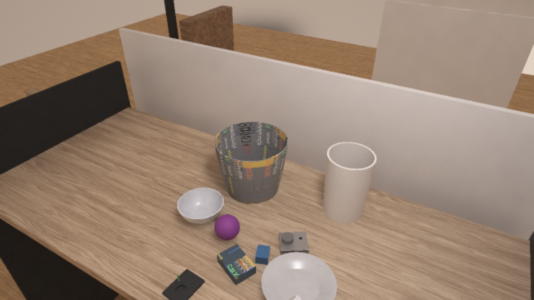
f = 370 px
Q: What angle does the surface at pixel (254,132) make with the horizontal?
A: 84 degrees
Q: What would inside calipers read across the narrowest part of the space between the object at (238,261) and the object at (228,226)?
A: 2.4 cm
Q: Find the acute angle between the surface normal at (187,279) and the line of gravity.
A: 0 degrees
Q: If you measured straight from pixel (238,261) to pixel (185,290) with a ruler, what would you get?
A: 13.4 cm
